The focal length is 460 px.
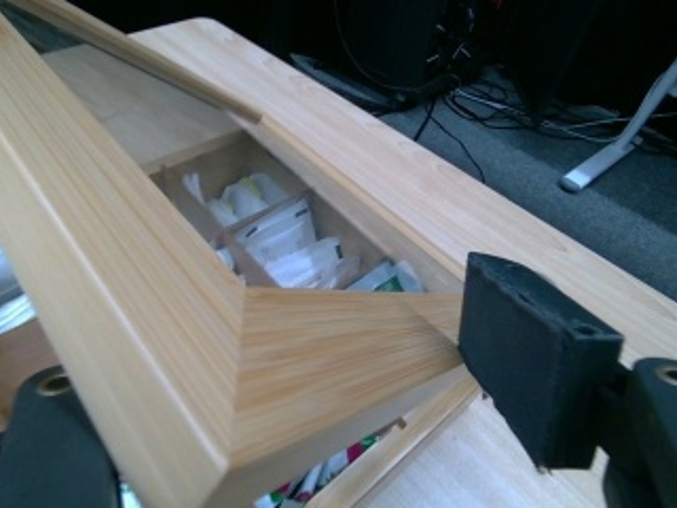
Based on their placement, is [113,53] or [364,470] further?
[113,53]

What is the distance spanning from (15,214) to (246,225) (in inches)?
7.82

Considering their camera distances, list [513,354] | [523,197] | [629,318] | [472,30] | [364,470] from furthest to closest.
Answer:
[472,30] → [523,197] → [629,318] → [364,470] → [513,354]

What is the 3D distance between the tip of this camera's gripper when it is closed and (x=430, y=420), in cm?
11.9

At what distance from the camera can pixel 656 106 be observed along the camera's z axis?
5.406 ft

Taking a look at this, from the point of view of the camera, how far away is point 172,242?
2.96 inches

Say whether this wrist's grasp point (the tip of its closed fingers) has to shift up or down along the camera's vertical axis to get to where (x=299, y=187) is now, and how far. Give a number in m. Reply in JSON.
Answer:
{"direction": "up", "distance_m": 0.050}

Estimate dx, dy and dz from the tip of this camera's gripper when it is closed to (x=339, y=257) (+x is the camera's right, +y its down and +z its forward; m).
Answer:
(0.001, -0.004, 0.186)

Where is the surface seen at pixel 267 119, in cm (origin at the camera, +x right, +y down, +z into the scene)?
(-5.2, -9.8, 33.1)

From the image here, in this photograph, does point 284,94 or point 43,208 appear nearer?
point 43,208

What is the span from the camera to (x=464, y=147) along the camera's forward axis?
5.580 ft

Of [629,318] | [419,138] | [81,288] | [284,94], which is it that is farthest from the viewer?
[419,138]

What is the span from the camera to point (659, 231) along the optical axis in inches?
60.50

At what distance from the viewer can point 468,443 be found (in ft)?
0.906

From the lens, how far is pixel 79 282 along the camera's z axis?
5.9 centimetres

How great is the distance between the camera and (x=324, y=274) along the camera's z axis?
29.0cm

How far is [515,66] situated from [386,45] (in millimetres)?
556

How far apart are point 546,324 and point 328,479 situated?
0.459 ft

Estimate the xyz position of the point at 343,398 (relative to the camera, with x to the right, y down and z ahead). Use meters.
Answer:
(0.001, 0.022, 0.070)

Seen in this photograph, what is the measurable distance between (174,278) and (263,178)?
0.267 m

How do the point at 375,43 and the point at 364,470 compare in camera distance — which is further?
the point at 375,43

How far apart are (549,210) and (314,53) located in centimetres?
100.6

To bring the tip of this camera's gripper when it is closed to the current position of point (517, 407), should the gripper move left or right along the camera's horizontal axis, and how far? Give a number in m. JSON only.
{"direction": "right", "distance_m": 0.032}

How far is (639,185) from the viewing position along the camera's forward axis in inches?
66.75

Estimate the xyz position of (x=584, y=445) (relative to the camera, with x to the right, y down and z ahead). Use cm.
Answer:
(3.8, 3.0, 7.5)

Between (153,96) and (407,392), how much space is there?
0.781 ft

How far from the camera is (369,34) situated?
63.46 inches
